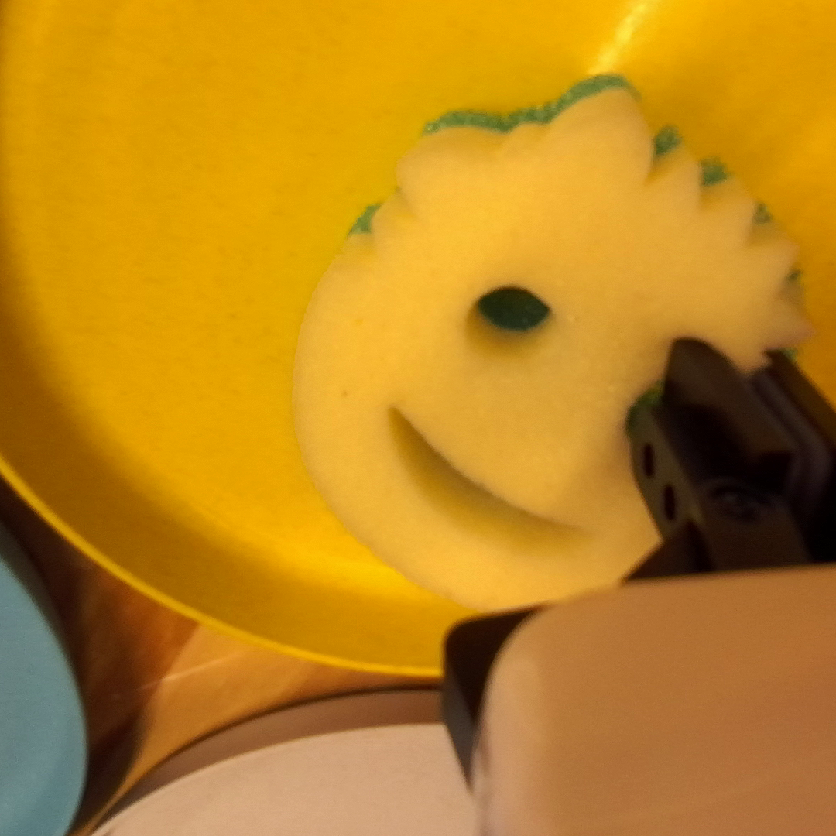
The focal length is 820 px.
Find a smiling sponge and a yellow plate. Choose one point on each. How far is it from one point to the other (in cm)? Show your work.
Smiling sponge: at (564, 248), depth ≈ 13.8 cm
Yellow plate: at (136, 149), depth ≈ 17.0 cm
Offset across the image ≈ 8.6 cm
Depth offset = 17.0 − 13.8 = 3.2 cm
Straight-line distance = √(offset across the image² + depth offset²) = √(8.6² + 3.2²) = 9.2 cm
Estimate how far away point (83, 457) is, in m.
0.198
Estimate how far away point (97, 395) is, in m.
0.197
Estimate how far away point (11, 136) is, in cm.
16.5
